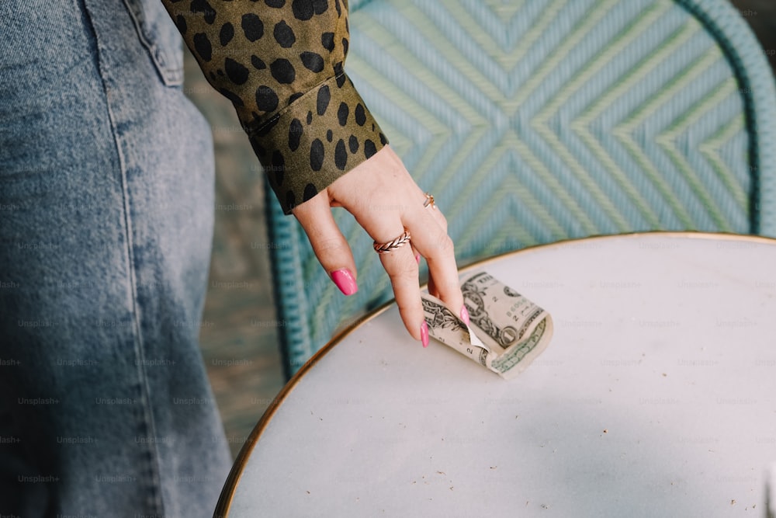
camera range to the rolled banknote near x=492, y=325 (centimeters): 76.9
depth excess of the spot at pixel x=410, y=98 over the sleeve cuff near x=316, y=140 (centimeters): 31.1
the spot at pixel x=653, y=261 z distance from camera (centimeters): 83.0
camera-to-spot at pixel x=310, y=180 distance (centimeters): 70.5
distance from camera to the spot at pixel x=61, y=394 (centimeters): 93.7
